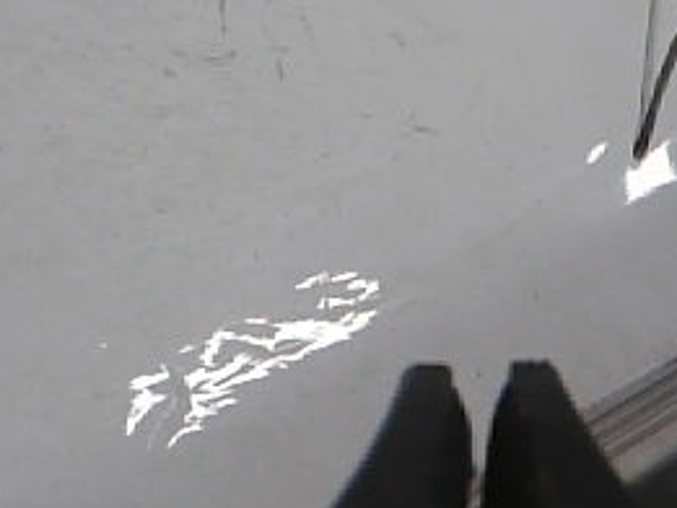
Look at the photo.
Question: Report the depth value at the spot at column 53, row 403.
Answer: about 229 millimetres

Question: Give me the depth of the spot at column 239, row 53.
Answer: about 244 millimetres

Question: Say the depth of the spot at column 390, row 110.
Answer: about 253 millimetres

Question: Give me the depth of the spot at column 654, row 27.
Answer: about 279 millimetres

